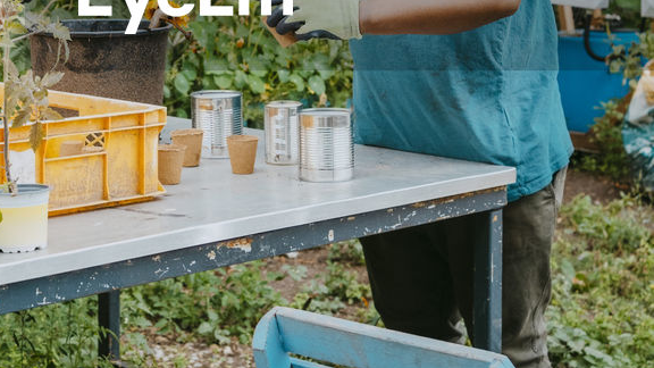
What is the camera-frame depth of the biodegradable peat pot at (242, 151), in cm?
251.2
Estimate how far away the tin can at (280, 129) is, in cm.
260.5
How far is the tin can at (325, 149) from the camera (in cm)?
241.6
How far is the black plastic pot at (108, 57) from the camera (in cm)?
261.5
